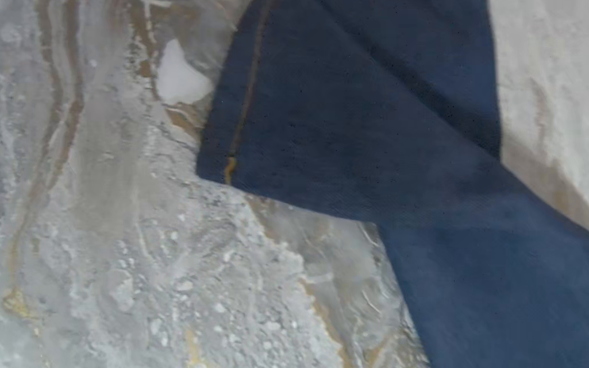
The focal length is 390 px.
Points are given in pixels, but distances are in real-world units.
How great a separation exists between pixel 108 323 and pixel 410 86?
0.147 m

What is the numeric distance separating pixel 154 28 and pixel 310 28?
0.058 m

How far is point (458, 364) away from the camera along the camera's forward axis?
183 millimetres

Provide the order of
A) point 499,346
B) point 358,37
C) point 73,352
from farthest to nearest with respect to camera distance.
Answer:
1. point 499,346
2. point 358,37
3. point 73,352

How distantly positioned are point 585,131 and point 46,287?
0.827ft

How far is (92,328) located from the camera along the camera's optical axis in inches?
5.44

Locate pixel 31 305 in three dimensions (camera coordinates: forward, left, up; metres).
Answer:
(0.132, 0.090, -0.039)

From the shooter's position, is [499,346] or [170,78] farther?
[499,346]

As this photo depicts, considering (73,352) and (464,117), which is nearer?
(73,352)

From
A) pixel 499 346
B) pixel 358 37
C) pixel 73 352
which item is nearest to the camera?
pixel 73 352

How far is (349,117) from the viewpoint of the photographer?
0.508 feet

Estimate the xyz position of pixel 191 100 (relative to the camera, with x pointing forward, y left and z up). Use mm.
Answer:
(143, 38, 29)

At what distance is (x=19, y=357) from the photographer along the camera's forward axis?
132 mm

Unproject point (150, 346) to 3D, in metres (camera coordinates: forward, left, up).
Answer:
(0.144, 0.054, -0.056)

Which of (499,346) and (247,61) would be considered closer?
(247,61)

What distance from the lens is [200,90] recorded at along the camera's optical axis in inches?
5.65

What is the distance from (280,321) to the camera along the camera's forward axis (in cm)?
15.8

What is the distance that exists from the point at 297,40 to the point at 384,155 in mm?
55

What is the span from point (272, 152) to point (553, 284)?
0.158m

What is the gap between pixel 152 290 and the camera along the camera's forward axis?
0.143 meters

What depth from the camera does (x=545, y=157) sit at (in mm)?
193

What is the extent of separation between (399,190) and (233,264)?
72 mm

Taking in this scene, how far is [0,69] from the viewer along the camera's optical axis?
12.5 cm
